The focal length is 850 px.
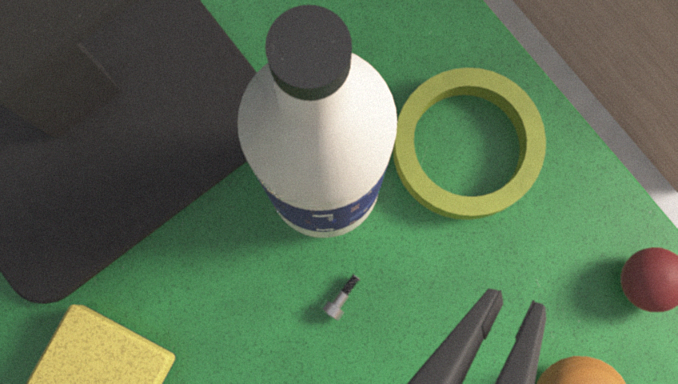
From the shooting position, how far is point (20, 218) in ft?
1.895

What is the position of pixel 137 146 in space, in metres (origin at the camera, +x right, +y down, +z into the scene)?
(-0.138, -0.031, 0.585)

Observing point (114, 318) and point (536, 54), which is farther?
point (536, 54)

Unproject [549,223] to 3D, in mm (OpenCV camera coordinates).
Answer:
(145, 22, 587)

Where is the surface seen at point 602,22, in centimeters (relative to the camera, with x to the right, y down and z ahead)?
(39.5, -25.3, 127.8)

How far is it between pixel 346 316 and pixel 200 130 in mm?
162

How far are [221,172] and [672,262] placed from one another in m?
0.302

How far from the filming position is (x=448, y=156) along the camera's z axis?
594 mm

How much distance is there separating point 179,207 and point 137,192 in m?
0.031

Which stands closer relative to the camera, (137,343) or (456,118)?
(137,343)

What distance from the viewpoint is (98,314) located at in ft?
1.855

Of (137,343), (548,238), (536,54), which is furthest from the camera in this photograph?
(536,54)

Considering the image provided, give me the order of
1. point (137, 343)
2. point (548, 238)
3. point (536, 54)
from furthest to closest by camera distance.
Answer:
point (536, 54) > point (548, 238) > point (137, 343)

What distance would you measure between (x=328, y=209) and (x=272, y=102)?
9.0cm

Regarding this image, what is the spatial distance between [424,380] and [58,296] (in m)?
0.313

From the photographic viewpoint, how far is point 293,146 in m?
0.367

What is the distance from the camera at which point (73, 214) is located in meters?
0.578

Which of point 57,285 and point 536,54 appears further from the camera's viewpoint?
point 536,54

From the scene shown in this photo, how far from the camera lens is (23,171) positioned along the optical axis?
0.582 m

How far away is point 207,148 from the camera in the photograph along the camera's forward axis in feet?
1.918

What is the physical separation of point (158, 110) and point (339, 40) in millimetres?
320

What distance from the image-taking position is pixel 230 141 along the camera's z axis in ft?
1.920

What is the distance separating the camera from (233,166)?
58.3 centimetres
